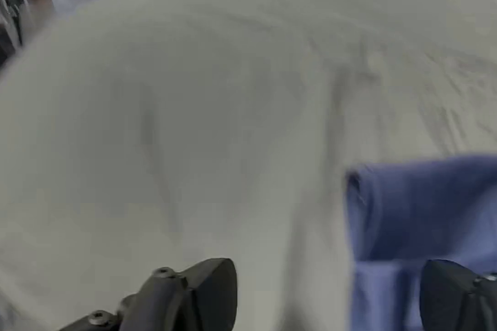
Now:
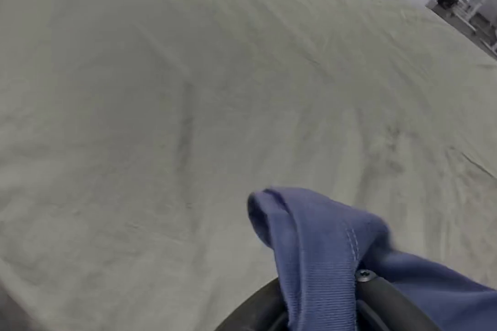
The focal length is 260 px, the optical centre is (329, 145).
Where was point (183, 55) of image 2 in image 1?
[135, 65]
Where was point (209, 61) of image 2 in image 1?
[158, 60]
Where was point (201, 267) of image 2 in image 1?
[171, 230]
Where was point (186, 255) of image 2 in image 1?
[155, 223]
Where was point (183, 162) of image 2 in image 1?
[144, 141]
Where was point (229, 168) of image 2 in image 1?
[187, 131]
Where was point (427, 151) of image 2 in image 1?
[404, 56]
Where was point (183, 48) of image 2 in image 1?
[134, 60]
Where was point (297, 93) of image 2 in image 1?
[246, 51]
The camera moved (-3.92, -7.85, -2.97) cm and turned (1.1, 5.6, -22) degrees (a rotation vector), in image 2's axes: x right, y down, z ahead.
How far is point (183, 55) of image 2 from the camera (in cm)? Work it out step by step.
Same point in image 1: (135, 65)
Lens distortion: too large to triangulate
Estimated depth ≈ 27.1 cm
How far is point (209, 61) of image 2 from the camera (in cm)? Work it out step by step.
Same point in image 1: (158, 60)
Lens distortion: too large to triangulate
Estimated depth ≈ 28.3 cm
